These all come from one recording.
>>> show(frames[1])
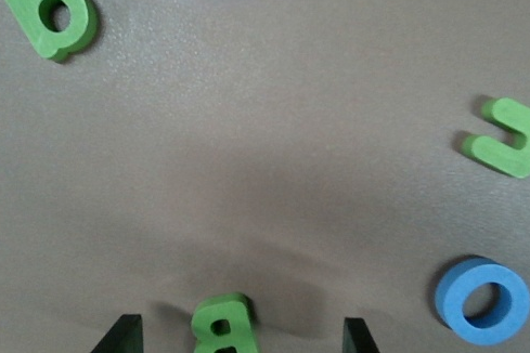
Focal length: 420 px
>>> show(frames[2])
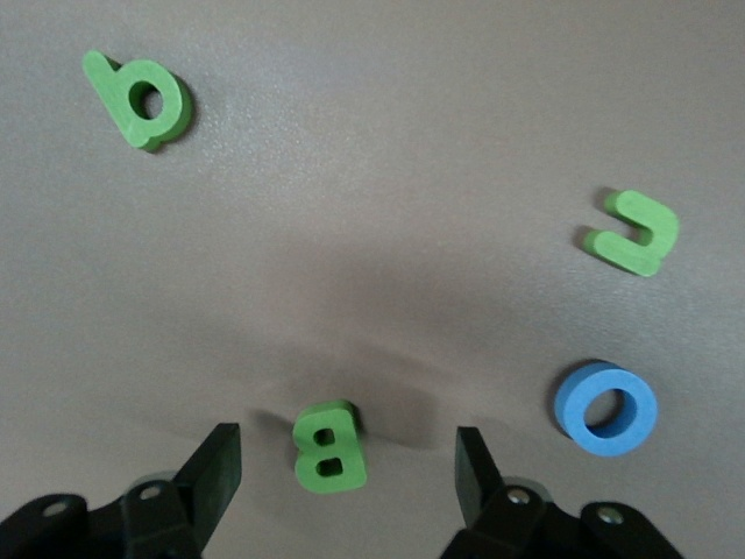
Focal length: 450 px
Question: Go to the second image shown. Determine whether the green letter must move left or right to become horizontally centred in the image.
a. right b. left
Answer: a

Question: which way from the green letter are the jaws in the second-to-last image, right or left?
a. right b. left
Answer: a

